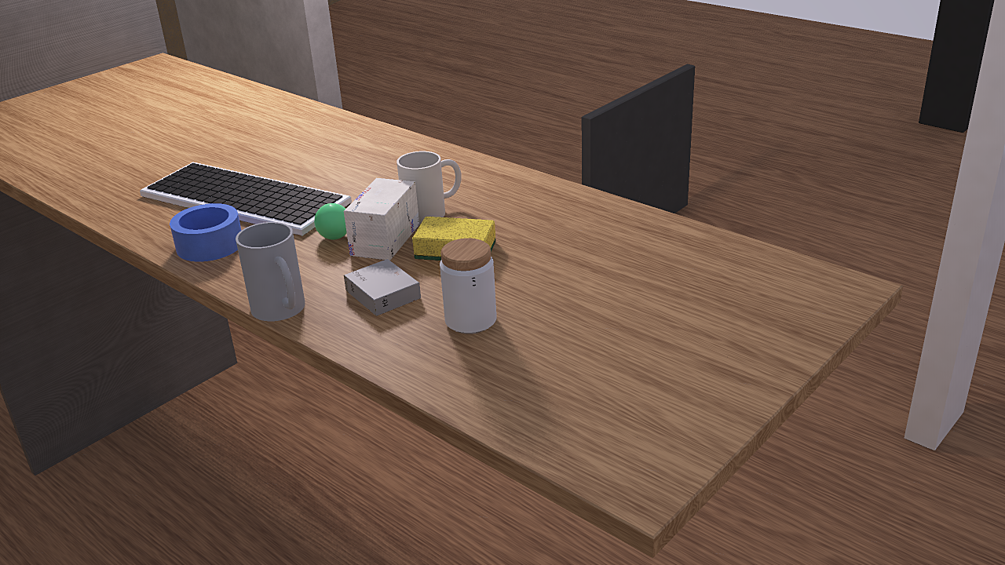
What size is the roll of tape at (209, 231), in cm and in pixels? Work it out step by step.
Physical span ~ 9.8 cm
Opposite edges: (174, 239), (239, 226)
Span in the image = sqrt((239 - 174)**2 + (239 - 226)**2) = 66 px
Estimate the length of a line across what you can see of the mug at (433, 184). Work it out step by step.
Physical span ~ 10.0 cm
Opposite edges: (419, 152), (444, 207)
Span in the image = sqrt((444 - 419)**2 + (207 - 152)**2) = 60 px
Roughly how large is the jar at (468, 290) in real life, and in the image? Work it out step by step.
Physical span ~ 12.3 cm
Opposite edges: (464, 239), (472, 332)
Span in the image = sqrt((472 - 464)**2 + (332 - 239)**2) = 93 px
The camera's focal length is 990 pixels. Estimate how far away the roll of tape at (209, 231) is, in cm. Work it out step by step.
Depth = focal length * physical span / span in the image = 990 * 9.8 / 66 = 147.0 cm
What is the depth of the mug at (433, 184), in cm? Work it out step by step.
Depth = focal length * physical span / span in the image = 990 * 10.0 / 60 = 165.0 cm
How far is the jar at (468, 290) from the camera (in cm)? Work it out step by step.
Depth = focal length * physical span / span in the image = 990 * 12.3 / 93 = 130.9 cm
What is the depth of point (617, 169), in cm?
323.3
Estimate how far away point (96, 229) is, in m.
1.620
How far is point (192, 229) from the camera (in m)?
1.564
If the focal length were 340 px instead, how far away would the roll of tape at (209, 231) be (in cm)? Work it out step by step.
Depth = focal length * physical span / span in the image = 340 * 9.8 / 66 = 50.5 cm
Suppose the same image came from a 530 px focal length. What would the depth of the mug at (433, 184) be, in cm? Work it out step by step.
Depth = focal length * physical span / span in the image = 530 * 10.0 / 60 = 88.3 cm
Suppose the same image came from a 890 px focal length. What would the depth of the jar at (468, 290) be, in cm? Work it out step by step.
Depth = focal length * physical span / span in the image = 890 * 12.3 / 93 = 117.7 cm
